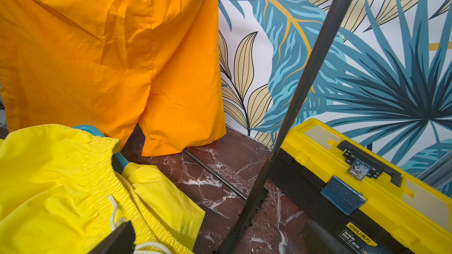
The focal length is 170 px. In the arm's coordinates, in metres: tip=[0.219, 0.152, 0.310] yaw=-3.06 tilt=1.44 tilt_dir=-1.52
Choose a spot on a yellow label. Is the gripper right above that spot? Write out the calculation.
Yellow label: pixel (354, 229)
Going straight down, the gripper lands: below the picture
Offset right in the picture ~ 0.354 m
Offset up in the picture ~ 0.154 m
Picture right, in the arm's axes = (cos(yaw), sin(yaw)) = (cos(-3.06), sin(-3.06)) = (-0.997, -0.082)
Picture up, in the arm's axes = (-sin(yaw), cos(yaw)) = (0.082, -0.997)
Move = offset right * picture right + offset up * picture up = 0.354 * (-0.997, -0.082) + 0.154 * (0.082, -0.997) = (-0.340, -0.183) m
New position = tip + move = (0.219, 0.152) + (-0.340, -0.183) = (-0.121, -0.031) m
Length of the move = sqrt((-0.340)**2 + (-0.183)**2) = 0.386 m
Lined up (within 0.02 m)? 0.386 >= 0.02, so no
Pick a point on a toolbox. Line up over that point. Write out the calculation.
Toolbox: pixel (399, 223)
Going straight down, the gripper lands: below the picture
Offset right in the picture ~ 0.364 m
Offset up in the picture ~ 0.124 m
Picture right, in the arm's axes = (cos(yaw), sin(yaw)) = (cos(-3.06), sin(-3.06)) = (-0.997, -0.082)
Picture up, in the arm's axes = (-sin(yaw), cos(yaw)) = (0.082, -0.997)
Move = offset right * picture right + offset up * picture up = 0.364 * (-0.997, -0.082) + 0.124 * (0.082, -0.997) = (-0.353, -0.153) m
New position = tip + move = (0.219, 0.152) + (-0.353, -0.153) = (-0.134, -0.001) m
Length of the move = sqrt((-0.353)**2 + (-0.153)**2) = 0.385 m
Lined up before the move (within 0.02 m)? 0.385 >= 0.02, so no
